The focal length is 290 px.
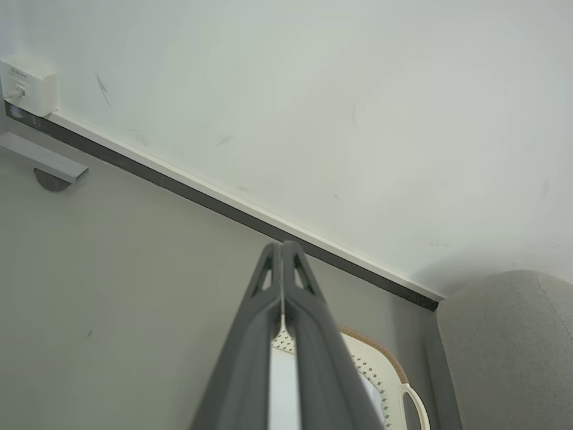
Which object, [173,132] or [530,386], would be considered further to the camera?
[173,132]

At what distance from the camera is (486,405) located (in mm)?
491

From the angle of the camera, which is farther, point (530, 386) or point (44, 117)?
point (44, 117)

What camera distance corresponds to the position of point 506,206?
63.9 cm

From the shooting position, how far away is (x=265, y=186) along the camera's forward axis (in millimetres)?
690

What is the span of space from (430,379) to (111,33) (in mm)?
1008

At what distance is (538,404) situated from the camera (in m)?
0.43

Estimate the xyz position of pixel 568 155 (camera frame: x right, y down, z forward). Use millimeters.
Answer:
(535, -113, 555)

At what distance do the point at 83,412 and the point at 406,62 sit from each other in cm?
72.9

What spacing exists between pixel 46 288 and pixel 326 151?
566 mm

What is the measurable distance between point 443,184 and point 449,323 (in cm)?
30.9

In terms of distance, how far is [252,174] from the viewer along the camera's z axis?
674 mm

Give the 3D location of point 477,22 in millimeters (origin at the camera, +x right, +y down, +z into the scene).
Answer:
(293, -296, 456)

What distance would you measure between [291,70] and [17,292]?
58.9 cm

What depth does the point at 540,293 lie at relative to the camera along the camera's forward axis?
537mm

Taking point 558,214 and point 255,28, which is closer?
point 255,28

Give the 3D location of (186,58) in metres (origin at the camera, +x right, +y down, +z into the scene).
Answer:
(-0.185, -0.289, 0.539)

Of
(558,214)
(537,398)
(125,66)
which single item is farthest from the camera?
(558,214)

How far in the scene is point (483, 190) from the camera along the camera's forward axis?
624 mm

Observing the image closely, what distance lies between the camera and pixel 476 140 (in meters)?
0.56

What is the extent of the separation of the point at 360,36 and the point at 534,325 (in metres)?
0.58

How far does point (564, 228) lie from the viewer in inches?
25.63

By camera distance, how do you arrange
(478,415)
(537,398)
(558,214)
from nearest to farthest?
(537,398), (478,415), (558,214)
